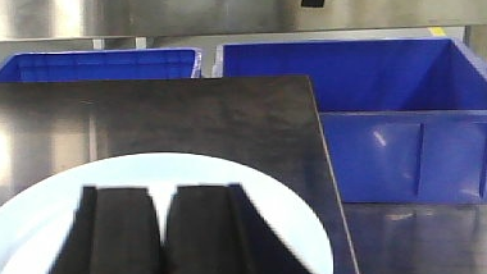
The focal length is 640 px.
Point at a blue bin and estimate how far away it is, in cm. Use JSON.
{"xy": [418, 115], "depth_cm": 99.5}
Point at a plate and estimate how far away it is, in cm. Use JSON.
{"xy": [4, 261], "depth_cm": 34.4}
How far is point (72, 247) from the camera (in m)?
0.096
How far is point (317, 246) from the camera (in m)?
0.322
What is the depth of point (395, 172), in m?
1.041
